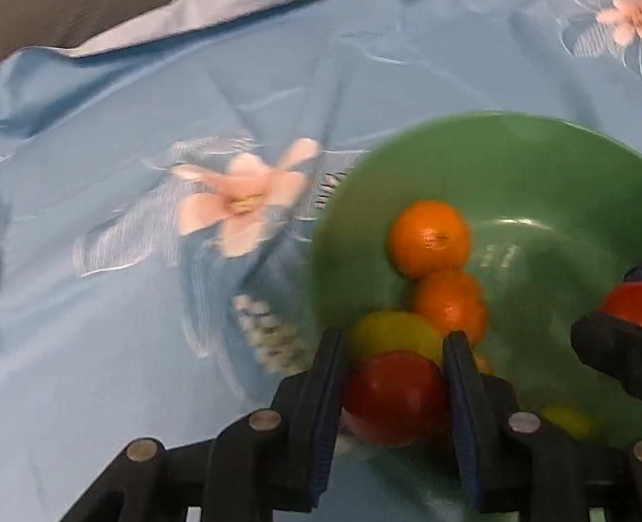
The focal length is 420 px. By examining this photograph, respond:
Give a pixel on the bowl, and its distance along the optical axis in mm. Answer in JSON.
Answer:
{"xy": [568, 189], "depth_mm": 210}

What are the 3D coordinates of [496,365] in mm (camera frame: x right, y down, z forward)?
(89, 55, 196)

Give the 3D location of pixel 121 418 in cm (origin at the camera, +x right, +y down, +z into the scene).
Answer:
(-11.9, 9.0, 20.7)

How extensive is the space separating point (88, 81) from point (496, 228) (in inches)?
18.05

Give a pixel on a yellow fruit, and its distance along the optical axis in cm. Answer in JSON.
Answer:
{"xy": [391, 334], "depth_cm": 16.3}

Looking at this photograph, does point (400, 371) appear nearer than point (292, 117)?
Yes

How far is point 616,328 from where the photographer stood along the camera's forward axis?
0.296 ft

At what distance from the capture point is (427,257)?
209 millimetres

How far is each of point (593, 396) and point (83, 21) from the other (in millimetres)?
585

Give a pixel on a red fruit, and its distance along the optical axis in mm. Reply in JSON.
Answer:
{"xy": [394, 394], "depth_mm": 99}

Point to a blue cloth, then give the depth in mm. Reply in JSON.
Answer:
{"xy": [95, 122], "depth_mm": 375}

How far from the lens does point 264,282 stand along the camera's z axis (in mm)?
214

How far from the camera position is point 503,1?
1.492 ft

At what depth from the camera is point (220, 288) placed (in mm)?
214

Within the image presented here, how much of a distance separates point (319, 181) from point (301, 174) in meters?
0.023

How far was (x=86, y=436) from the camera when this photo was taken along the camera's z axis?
20.1 cm

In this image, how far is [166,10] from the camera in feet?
1.314

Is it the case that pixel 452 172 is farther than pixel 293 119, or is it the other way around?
pixel 293 119

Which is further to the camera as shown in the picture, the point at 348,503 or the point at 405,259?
the point at 405,259

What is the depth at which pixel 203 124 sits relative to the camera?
0.332m

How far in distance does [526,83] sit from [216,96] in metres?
0.305
